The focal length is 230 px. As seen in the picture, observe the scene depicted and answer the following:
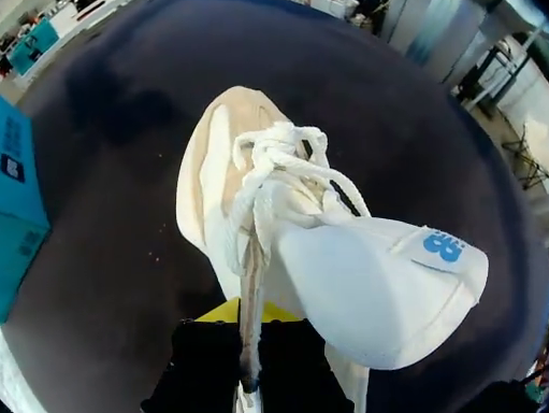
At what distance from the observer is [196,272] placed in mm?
206

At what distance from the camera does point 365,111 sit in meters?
0.268

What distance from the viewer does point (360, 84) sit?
28.3 centimetres

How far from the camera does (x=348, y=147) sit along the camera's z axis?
25.0cm

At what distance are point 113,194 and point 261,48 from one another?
30.5cm

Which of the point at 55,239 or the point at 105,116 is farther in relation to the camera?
the point at 105,116

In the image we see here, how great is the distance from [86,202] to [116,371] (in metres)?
0.219

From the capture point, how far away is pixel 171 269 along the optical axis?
206mm

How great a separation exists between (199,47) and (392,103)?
321 mm

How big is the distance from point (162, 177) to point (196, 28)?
1.087 feet

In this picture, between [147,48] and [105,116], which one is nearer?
[105,116]

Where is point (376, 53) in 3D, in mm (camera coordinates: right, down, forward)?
(194, -275, 314)

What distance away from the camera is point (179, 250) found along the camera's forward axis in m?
0.211

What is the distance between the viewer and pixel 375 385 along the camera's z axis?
0.174 m

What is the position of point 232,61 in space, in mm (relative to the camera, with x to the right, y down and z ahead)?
(-57, -218, 288)

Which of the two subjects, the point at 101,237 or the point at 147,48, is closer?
the point at 101,237

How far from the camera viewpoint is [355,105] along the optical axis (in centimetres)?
26.9

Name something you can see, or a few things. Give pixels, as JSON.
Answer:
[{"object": "white tongue", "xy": [380, 282]}]
